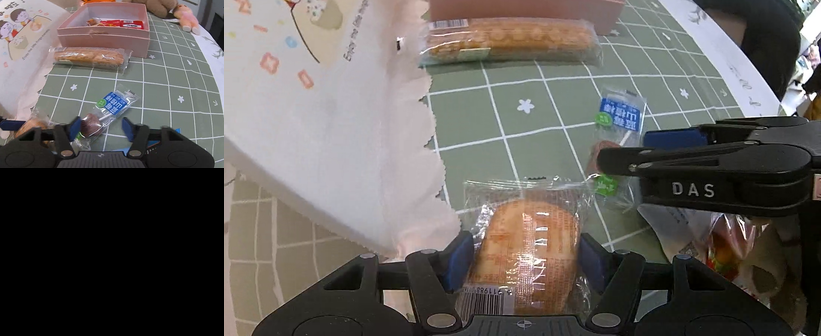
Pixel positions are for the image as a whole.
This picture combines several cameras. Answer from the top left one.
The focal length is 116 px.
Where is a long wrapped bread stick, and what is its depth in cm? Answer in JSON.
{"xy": [88, 58], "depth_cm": 21.3}
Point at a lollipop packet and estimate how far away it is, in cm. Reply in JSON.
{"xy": [110, 111], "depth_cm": 17.0}
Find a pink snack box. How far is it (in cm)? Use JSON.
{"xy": [104, 38], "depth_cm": 21.2}
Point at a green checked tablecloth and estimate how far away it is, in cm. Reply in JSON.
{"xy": [169, 79], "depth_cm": 19.5}
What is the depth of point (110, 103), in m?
0.176
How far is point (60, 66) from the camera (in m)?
0.249
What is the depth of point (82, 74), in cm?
22.7
